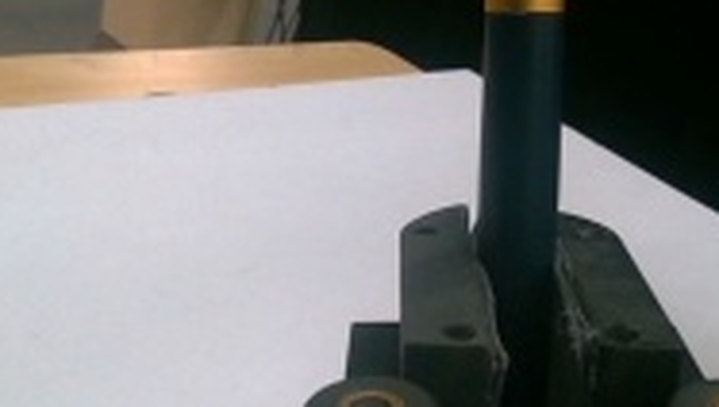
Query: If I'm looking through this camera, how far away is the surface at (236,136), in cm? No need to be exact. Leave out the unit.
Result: 44
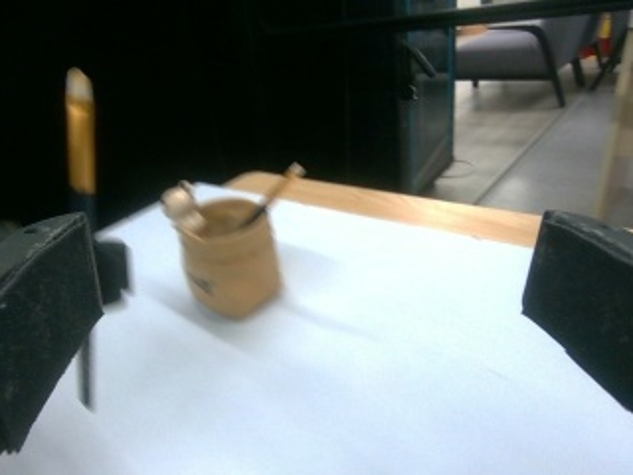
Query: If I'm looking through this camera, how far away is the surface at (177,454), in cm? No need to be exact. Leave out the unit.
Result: 24
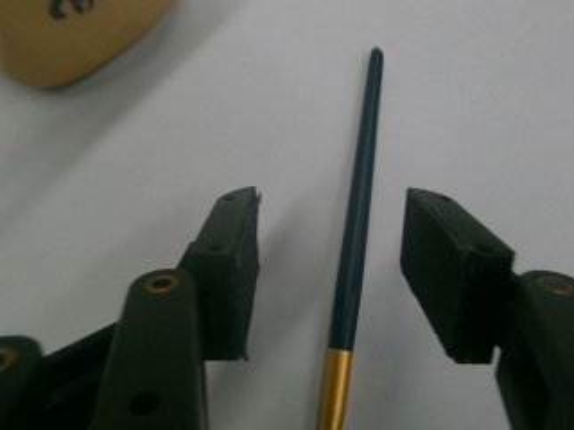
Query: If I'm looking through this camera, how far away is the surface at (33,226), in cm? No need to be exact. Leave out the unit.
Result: 13
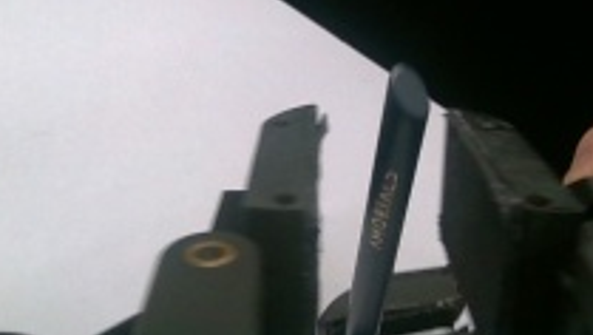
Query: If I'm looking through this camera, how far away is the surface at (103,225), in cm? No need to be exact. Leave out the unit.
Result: 27
